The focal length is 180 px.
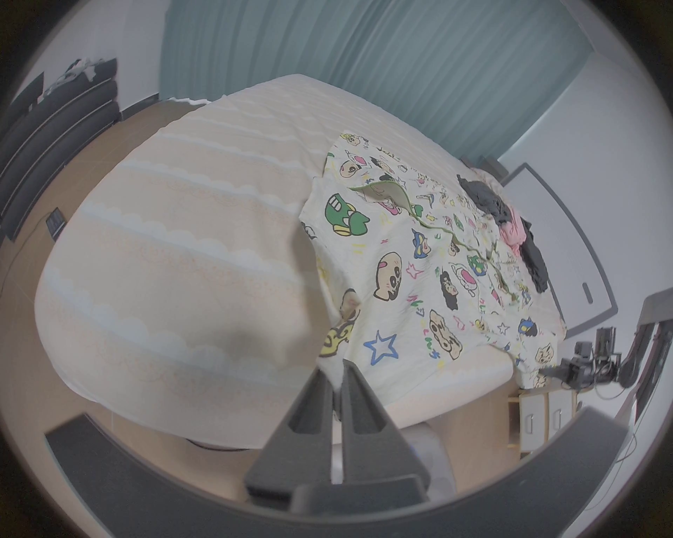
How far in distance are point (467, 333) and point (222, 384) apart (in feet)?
0.784

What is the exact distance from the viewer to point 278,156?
0.730ft

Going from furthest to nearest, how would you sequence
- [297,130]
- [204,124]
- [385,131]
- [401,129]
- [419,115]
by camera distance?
[419,115] → [401,129] → [385,131] → [297,130] → [204,124]

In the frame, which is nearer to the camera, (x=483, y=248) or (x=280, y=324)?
(x=280, y=324)

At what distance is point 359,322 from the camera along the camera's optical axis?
118mm

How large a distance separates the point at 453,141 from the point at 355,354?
6.816 feet

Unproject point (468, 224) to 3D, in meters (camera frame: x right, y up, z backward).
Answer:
(0.327, 0.108, -0.376)

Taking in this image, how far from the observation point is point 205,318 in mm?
103

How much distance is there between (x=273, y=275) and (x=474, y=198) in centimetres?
78.8

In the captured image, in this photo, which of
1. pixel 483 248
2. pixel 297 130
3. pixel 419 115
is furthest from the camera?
pixel 419 115

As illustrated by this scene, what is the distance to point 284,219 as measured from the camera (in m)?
0.172

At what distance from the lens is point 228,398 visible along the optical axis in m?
0.086

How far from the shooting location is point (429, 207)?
30.5 centimetres

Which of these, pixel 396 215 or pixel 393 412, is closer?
pixel 393 412

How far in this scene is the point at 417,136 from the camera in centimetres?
82.8

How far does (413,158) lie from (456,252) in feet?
1.264

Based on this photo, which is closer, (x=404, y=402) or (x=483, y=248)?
(x=404, y=402)

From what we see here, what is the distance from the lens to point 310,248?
16.4 centimetres

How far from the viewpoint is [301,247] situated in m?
0.161

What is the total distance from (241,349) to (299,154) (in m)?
0.261

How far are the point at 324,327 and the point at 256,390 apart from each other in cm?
6.5

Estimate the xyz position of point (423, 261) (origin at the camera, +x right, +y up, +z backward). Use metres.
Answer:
(0.102, 0.008, -0.196)

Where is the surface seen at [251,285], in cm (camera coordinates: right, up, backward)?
(-6.2, -1.3, -12.8)
